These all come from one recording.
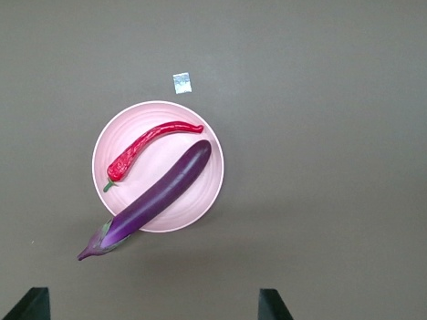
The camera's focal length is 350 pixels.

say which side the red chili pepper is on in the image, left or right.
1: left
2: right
1
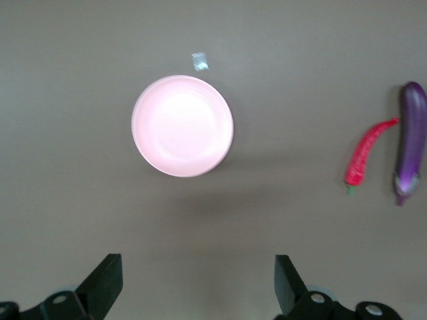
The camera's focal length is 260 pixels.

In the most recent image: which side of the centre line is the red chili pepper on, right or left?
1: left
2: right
2
